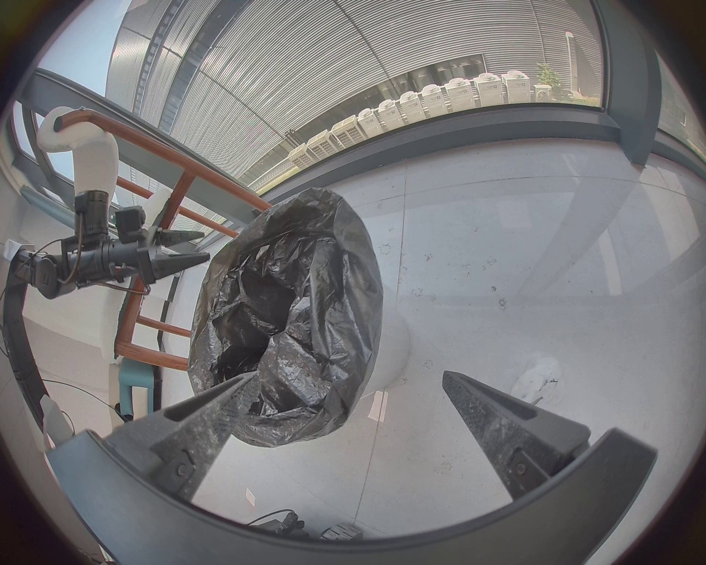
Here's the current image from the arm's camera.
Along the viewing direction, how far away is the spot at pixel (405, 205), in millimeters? It's roughly 440mm from the lens.
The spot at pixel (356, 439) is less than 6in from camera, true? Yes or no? no
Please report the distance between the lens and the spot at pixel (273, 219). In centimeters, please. Estimated at 16.7cm.
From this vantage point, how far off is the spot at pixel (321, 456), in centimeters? Estimated at 34.8cm.
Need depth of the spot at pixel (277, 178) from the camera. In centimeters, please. Roughly 77.8cm from the viewpoint.
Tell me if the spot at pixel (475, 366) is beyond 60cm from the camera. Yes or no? no
